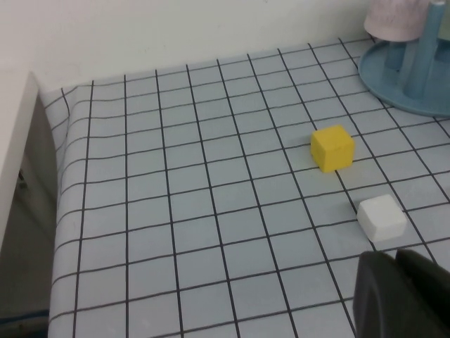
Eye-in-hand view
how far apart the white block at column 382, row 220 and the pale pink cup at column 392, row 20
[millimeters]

282 millimeters.

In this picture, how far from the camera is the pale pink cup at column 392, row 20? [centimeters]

54.8 centimeters.

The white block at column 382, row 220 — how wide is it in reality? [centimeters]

4.1 centimeters.

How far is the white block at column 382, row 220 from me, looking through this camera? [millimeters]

411 millimeters.

